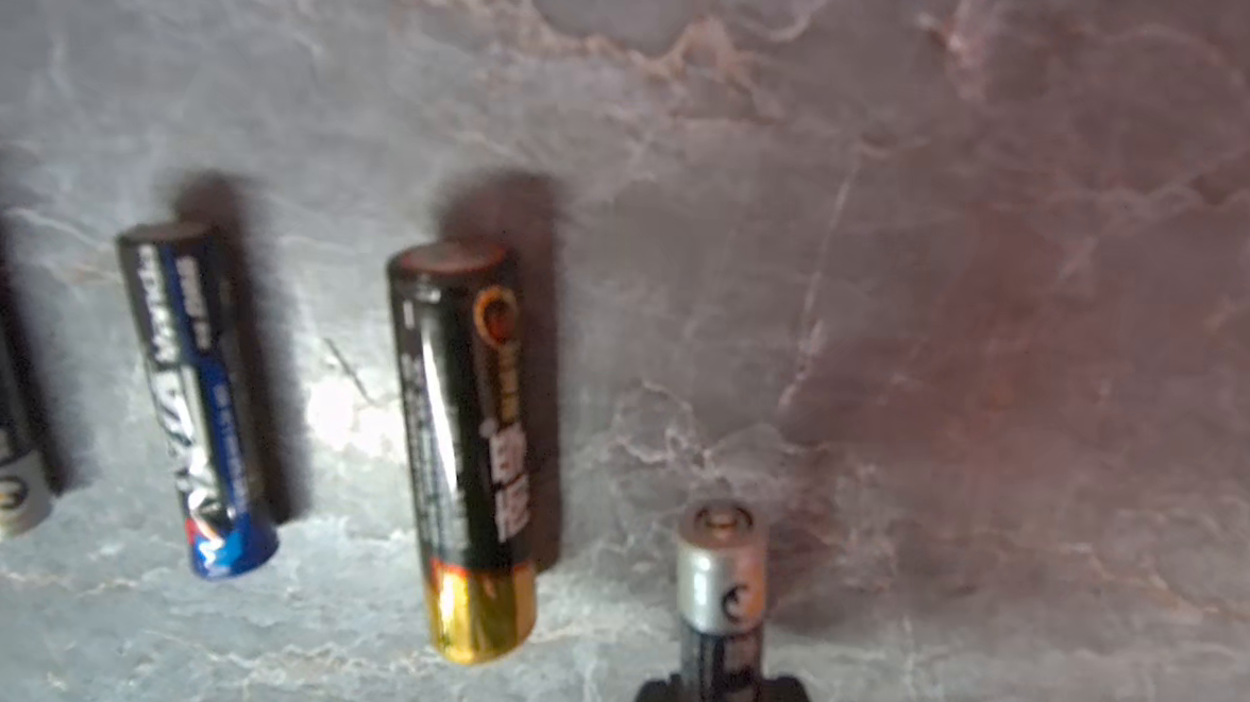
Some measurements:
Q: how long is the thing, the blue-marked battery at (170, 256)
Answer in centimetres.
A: 4.2
